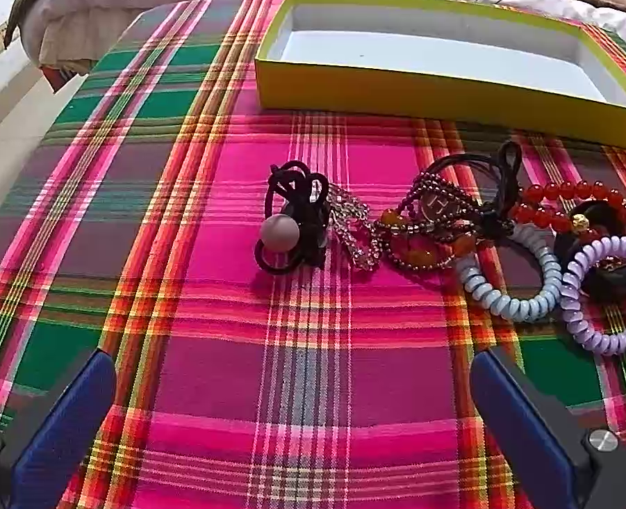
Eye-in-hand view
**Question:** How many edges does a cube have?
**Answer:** Twelve

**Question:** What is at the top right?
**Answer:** An open yellow-green box, white inside

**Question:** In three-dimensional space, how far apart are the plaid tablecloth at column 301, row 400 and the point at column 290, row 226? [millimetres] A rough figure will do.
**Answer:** The estimated distance from the point at column 290, row 226 to the plaid tablecloth at column 301, row 400 is 67 mm.

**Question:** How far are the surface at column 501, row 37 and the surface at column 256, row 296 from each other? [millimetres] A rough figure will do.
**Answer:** Straight-line distance, the surface at column 501, row 37 to the surface at column 256, row 296: 326 mm.

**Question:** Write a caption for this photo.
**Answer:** Hair ties and beaded jewellery lie on a bright plaid cloth between two gripper fingers.

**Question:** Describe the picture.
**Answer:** A gripper with two blue-padded fingers faces a colourful plaid cloth holding hair ties, beaded bracelets and spiral bands, with an open shallow box behind them.

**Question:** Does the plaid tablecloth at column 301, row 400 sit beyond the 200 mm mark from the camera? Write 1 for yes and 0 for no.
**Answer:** 0

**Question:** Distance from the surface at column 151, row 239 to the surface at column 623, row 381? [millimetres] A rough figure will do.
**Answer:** In the real scene, the surface at column 623, row 381 and the surface at column 151, row 239 are separated by 226 mm, point to point.

